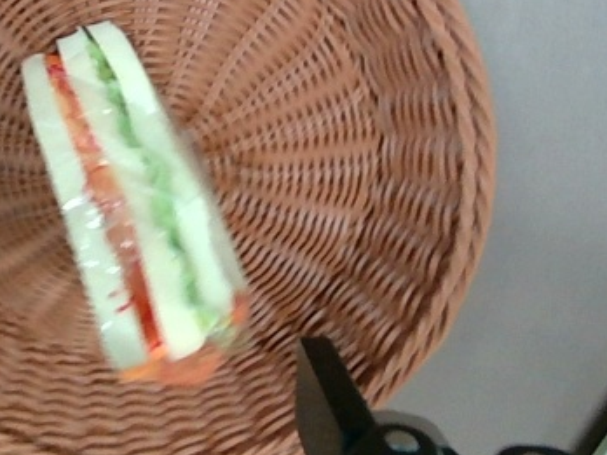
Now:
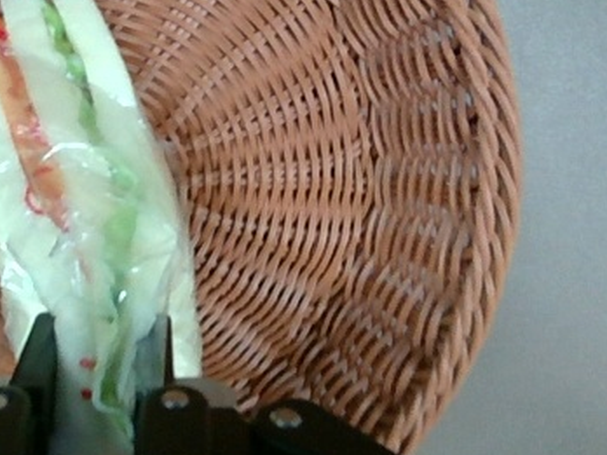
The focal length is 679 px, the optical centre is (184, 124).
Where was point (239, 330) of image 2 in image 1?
[297, 259]
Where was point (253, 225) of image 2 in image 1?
[288, 174]
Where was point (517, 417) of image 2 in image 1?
[546, 284]
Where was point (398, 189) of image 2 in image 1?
[398, 119]
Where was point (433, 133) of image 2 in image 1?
[414, 70]
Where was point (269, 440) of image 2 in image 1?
on the gripper
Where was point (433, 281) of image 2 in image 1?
[440, 187]
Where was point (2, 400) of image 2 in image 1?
on the gripper
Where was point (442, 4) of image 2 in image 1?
out of view
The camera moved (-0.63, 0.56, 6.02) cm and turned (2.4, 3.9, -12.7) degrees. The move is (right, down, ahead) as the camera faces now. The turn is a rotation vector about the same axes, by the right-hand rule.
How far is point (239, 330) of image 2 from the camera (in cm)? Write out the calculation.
Match in image 1: (297, 259)
Lens distortion: small
Without the rotation = (297, 259) rotated by (-2.4, -3.9, 12.7) degrees = (216, 304)
Parallax in y = 304 − 330 = -26 px
Pixels from centre = 304 − 124 = 180 px
Depth = (focal length × move down − pixels from centre × move ahead) ÷ parallax = (679 × 0.56 − 180 × 6.02) ÷ (-26) = (380.24 − 1083.6) ÷ (-26) = -703.36 ÷ (-26) = 27.1 cm
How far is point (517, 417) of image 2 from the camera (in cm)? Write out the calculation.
Match in image 1: (546, 284)
Lens distortion: small
Without the rotation = (546, 284) rotated by (-2.4, -3.9, 12.7) degrees = (448, 378)
Parallax in x = 448 − 517 = -69 px
Pixels from centre = 448 − 184 = 264 px
Depth = (focal length × move right − pixels from centre × move ahead) ÷ parallax = (679 × (-0.63) − 264 × 6.02) ÷ (-69) = (-427.77 − 1589.28) ÷ (-69) = -2017.05 ÷ (-69) = 29.2 cm
